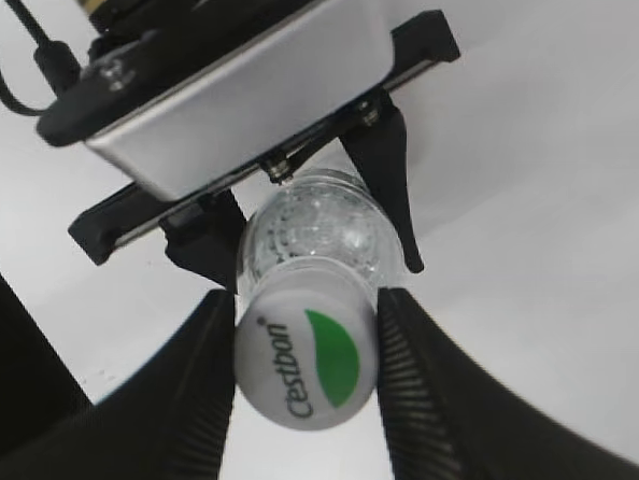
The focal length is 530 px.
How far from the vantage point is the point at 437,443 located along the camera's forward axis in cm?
7.6

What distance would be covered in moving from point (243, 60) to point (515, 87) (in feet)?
0.655

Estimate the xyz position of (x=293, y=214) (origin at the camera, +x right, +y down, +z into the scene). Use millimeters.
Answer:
(-8, -8, 169)

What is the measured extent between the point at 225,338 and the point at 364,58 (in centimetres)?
6.4

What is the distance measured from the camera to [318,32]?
10.4 cm

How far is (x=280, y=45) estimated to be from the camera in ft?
0.341

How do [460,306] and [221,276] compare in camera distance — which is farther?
[460,306]

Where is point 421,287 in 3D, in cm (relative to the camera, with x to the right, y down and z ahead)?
(5.5, 2.6, 29.0)

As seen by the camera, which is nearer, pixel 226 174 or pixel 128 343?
pixel 226 174

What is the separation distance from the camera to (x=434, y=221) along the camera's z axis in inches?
11.09

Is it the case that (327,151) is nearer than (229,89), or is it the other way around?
(229,89)

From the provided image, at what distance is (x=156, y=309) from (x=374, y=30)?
24.4cm

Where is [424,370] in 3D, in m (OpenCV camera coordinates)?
(0.017, 0.021, 0.085)

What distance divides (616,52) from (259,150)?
0.723 ft

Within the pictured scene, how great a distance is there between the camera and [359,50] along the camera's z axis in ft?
0.355

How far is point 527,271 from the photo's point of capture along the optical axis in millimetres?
281

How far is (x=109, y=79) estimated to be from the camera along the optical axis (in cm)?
11.0

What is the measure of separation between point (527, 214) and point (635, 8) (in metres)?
0.109

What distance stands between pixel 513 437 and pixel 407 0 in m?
0.242

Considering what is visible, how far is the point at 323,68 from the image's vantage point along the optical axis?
0.356 feet

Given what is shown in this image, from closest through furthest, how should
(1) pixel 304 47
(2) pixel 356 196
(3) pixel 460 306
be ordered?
(1) pixel 304 47, (2) pixel 356 196, (3) pixel 460 306

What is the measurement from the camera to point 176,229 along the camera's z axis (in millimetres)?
192

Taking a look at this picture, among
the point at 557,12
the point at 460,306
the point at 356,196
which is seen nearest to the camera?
the point at 356,196
